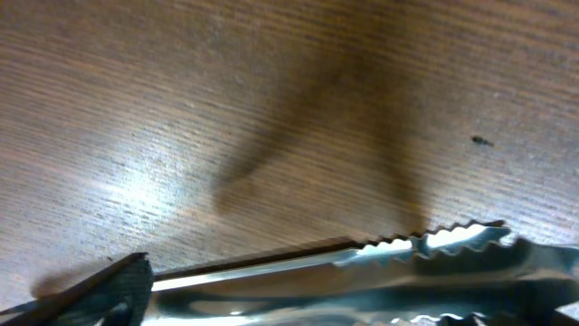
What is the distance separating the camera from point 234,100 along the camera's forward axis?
9.3 cm

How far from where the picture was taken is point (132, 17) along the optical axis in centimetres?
8.9

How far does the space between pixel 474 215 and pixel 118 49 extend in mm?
126

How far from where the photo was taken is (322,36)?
8.1 cm

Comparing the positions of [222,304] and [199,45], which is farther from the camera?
[222,304]

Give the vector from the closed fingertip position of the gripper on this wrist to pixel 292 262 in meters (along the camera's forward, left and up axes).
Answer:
(0.019, -0.002, -0.004)

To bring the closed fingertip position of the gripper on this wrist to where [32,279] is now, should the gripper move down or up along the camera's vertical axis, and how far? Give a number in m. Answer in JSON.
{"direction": "down", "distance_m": 0.026}

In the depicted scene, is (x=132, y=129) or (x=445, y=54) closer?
(x=445, y=54)

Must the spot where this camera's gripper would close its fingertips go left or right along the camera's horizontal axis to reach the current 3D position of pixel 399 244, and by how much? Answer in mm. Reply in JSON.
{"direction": "right", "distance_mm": 39}

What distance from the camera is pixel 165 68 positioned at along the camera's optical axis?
93mm

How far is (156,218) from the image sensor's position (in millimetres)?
118

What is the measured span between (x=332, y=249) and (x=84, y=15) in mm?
113

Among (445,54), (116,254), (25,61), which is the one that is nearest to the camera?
(445,54)

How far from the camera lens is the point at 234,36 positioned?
3.36 inches

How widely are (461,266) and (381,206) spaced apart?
29mm

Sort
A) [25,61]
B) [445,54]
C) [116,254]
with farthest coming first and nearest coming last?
[116,254] → [25,61] → [445,54]

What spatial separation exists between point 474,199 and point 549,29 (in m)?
0.049

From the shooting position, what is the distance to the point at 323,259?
11.0cm

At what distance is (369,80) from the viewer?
0.084m

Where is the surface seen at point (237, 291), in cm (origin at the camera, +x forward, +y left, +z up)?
(11.9, 2.2, -5.2)

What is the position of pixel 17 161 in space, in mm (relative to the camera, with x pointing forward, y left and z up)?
(119, 112, 1)

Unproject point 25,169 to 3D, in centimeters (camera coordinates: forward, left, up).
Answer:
(12.1, 11.0, -0.2)

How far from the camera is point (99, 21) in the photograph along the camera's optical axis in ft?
0.298

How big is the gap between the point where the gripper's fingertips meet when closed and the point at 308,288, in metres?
0.022

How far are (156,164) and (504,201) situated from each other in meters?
0.118

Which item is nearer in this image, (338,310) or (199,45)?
(199,45)
